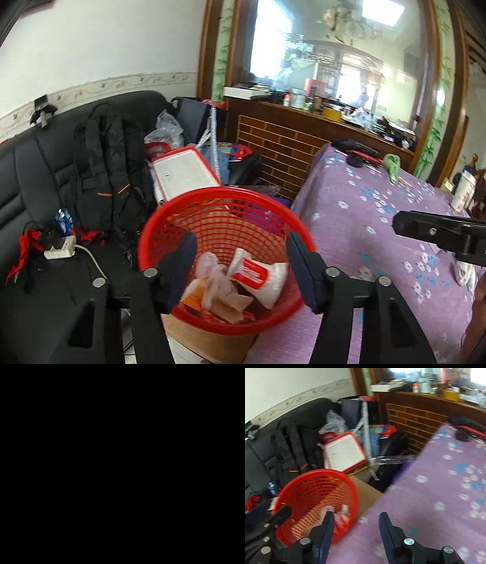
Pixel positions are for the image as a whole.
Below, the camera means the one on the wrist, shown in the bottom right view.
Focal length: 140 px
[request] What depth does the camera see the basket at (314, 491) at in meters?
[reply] 0.362 metres.
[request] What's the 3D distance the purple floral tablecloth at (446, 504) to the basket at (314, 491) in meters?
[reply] 0.342 metres.
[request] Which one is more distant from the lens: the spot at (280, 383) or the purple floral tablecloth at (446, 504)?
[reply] The spot at (280, 383).
